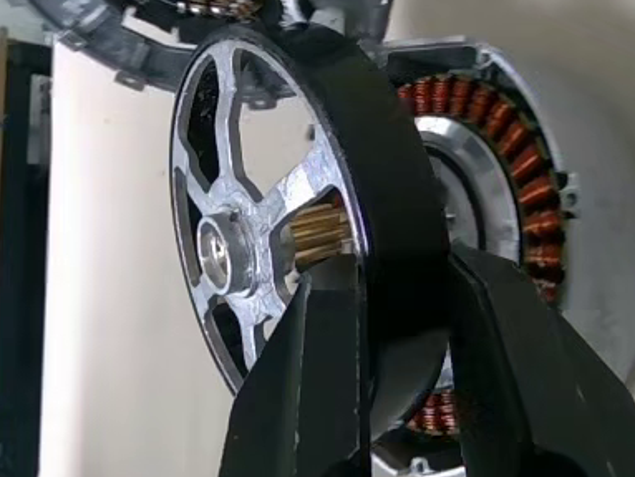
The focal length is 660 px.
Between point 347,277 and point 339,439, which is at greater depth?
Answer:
point 347,277
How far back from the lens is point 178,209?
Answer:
16.5 cm
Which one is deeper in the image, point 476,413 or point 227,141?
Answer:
point 227,141
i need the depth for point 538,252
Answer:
11.8 cm
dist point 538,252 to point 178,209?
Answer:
8.9 cm
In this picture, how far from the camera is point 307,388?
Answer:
6.7 cm
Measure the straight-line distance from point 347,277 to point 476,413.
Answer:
2.3 cm
